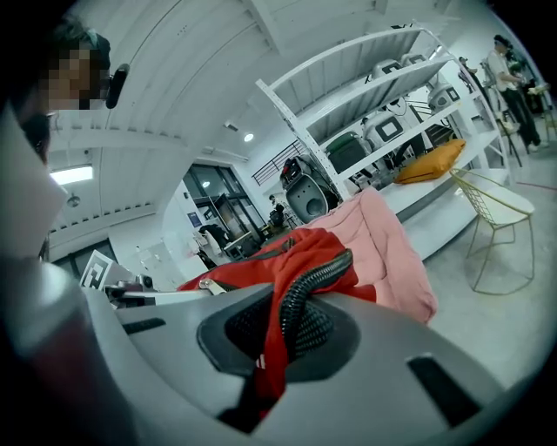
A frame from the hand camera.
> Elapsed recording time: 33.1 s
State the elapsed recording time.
33.1 s
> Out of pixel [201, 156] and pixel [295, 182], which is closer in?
Pixel [295, 182].
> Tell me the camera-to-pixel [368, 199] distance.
0.69 meters.
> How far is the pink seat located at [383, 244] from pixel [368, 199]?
0.27 meters.
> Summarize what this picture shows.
A tilted wide-angle view of a bright white room shows red fabric with a dark zipper on a grey surface, a pink cushioned item behind it, a white shelving unit, a wire chair and people at the edges.
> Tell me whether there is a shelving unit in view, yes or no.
Yes, there is.
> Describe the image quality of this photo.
The view is tilted and distorted by a wide-angle lens, with dark corners and a slightly soft picture.
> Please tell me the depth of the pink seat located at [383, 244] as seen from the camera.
0.58 meters.
